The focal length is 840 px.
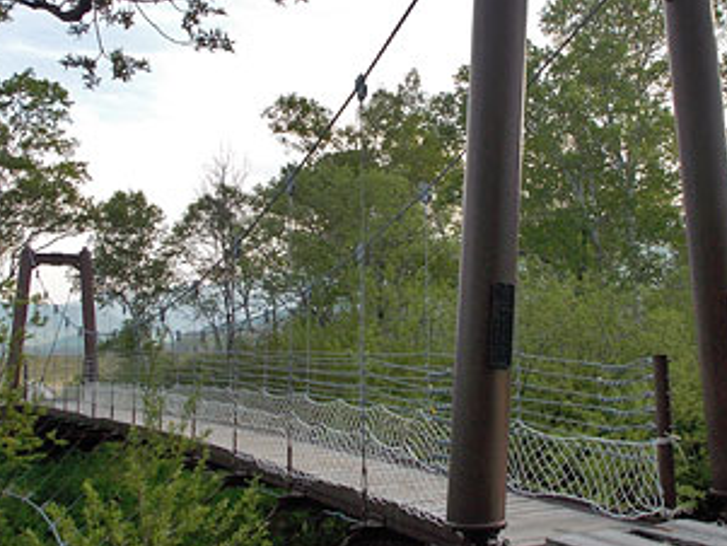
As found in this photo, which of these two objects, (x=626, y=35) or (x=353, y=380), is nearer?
(x=353, y=380)

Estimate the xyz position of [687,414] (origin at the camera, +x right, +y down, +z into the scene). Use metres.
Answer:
(3.35, 1.46, 8.33)

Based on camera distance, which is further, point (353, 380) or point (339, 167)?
point (339, 167)

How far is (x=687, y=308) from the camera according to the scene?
10328mm

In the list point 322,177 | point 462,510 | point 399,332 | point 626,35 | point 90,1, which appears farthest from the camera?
point 322,177

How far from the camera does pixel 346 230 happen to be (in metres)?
16.0

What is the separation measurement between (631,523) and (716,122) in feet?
5.43

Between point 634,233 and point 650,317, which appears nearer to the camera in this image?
point 650,317

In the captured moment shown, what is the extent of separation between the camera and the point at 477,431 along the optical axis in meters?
2.64

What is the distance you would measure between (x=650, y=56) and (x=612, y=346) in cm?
635

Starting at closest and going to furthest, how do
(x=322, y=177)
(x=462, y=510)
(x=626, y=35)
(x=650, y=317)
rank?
(x=462, y=510) → (x=650, y=317) → (x=626, y=35) → (x=322, y=177)

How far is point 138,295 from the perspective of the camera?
22611mm

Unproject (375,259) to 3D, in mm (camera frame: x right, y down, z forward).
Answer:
(230, -224, 14039)

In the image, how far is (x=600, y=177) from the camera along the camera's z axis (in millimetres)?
13905

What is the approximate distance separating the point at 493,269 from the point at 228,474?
402cm

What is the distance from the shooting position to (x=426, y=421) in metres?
5.56

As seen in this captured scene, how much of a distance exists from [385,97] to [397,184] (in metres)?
4.84

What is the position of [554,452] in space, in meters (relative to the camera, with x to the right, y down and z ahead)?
(1.09, 1.02, 4.67)

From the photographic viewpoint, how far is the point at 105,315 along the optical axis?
73.8 ft

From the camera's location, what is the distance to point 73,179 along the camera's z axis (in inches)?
687

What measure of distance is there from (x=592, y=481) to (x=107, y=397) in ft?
33.4

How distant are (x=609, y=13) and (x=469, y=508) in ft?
40.0

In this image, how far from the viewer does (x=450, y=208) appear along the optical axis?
57.6 ft
